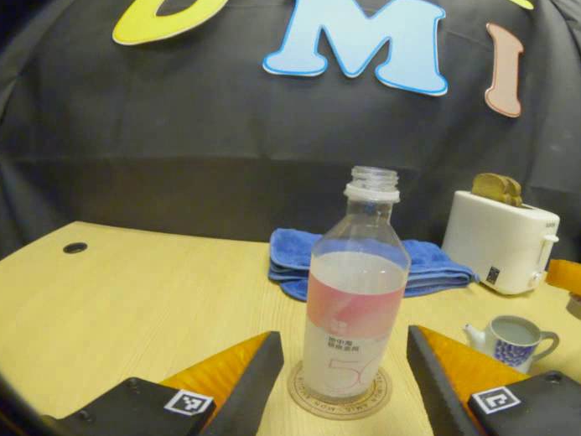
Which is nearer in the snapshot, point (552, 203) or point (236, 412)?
point (236, 412)

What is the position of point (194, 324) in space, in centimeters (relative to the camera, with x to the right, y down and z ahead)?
(-12.1, 14.3, 28.8)

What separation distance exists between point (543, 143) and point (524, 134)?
8.3 centimetres

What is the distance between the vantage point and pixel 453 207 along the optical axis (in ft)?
1.541

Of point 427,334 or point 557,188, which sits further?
point 557,188

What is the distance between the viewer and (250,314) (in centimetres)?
31.8

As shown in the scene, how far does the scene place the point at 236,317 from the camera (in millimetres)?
310

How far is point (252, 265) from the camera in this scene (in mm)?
453

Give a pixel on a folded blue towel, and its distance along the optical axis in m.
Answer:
(426, 267), 0.390 m

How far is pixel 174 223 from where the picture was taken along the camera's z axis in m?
0.544

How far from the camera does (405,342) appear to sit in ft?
0.847

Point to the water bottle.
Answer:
(355, 305)

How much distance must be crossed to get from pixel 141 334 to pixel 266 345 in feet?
0.718

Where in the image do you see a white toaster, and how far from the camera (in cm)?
(501,242), 33.9 cm

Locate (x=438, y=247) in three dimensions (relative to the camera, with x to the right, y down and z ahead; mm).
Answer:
(300, 70, 485)

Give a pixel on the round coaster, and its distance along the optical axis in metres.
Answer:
(340, 402), 0.168 metres

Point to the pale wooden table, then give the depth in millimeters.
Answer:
(137,305), 305 millimeters

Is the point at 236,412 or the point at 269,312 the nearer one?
the point at 236,412

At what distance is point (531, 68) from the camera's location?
37.5 cm

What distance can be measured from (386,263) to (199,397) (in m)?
0.113

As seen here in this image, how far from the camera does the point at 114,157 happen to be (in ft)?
1.654

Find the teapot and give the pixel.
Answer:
(514, 340)

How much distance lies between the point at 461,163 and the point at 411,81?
22.1cm
